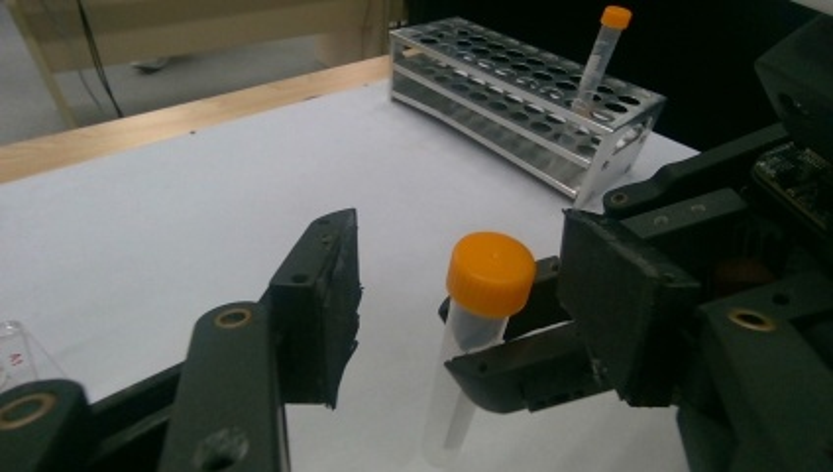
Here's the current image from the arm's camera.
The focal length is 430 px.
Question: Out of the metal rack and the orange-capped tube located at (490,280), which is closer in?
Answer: the orange-capped tube

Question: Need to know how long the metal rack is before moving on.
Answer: 250 millimetres

